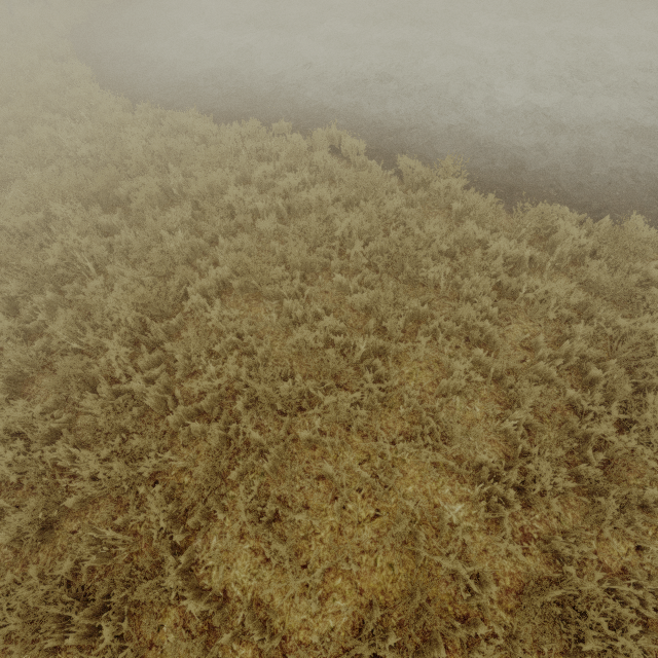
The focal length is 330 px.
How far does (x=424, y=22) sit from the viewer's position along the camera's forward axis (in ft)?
37.3

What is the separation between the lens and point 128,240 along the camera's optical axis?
569 centimetres

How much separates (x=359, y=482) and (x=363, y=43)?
1299 centimetres

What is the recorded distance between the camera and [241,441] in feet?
12.6

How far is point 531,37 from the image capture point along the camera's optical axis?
10156 millimetres

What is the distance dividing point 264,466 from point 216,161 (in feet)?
20.0

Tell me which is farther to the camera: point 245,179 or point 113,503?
point 245,179

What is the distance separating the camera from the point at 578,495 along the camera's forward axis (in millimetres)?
3445

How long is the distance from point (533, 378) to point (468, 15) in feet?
45.7

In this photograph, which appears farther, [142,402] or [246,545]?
[142,402]

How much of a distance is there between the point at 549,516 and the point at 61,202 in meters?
8.46

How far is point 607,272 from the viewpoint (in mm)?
4684

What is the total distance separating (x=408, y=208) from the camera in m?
5.56

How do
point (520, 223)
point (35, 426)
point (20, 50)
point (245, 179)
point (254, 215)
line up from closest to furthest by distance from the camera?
point (35, 426) → point (520, 223) → point (254, 215) → point (245, 179) → point (20, 50)

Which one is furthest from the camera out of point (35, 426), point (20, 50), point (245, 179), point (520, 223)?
point (20, 50)

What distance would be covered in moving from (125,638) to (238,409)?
2231mm

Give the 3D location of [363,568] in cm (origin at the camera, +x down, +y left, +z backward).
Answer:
(234, -34, -322)

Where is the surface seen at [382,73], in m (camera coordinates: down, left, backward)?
(-7.25, -1.53, -9.34)

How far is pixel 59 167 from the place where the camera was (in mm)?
7230

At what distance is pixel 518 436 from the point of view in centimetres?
359

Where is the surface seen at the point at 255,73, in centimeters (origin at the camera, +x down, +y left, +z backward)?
(-759, 218, -977)

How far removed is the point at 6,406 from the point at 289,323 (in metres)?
3.65

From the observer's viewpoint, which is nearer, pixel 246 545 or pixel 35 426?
pixel 246 545
